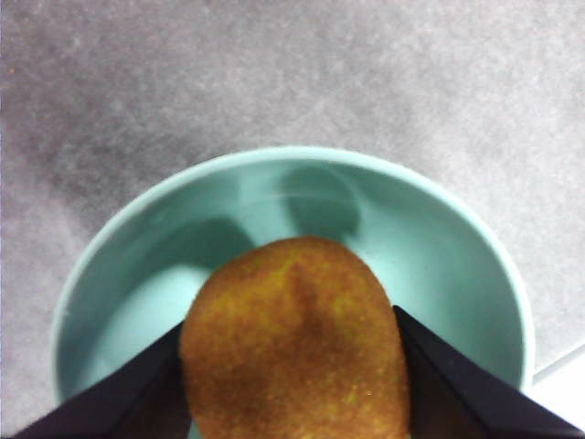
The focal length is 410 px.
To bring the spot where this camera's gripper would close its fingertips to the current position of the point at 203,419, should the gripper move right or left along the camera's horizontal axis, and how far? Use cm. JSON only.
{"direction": "left", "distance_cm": 2.0}

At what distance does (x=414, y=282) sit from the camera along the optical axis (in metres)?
0.152

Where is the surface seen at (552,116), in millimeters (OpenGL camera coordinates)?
(90, 37, -149)

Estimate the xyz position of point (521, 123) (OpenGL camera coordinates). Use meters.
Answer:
(0.079, 0.034, -0.149)

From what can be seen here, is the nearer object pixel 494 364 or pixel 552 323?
pixel 494 364

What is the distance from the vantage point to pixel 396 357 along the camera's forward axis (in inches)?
3.46

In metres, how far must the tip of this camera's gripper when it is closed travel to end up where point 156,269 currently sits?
0.048

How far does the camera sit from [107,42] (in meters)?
0.135

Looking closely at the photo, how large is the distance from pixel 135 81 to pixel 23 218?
0.209 feet

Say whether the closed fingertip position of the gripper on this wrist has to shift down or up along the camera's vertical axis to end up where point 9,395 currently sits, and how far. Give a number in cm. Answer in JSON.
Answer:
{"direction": "down", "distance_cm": 4.1}

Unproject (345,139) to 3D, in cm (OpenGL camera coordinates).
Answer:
(1.6, 2.8, -14.7)

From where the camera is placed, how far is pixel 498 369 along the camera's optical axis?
0.108 metres

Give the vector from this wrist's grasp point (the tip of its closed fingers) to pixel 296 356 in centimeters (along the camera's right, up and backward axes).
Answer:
(-0.2, 0.4, 4.4)

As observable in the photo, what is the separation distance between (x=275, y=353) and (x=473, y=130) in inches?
4.41

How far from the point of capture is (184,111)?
142mm

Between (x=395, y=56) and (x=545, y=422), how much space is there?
0.375ft

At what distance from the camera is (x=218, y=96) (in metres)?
0.141

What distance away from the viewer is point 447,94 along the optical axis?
0.145 metres

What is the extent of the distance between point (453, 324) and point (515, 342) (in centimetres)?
1.8

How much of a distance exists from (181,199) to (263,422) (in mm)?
67

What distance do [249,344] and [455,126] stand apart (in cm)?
11.0

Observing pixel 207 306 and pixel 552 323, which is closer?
pixel 207 306

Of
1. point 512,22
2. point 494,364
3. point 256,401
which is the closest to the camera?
point 256,401

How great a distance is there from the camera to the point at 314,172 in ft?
0.452

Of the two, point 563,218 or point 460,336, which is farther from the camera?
point 563,218

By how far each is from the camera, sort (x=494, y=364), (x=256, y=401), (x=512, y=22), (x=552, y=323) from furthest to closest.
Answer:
(x=552, y=323) → (x=512, y=22) → (x=494, y=364) → (x=256, y=401)

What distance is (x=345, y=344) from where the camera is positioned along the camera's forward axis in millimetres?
81
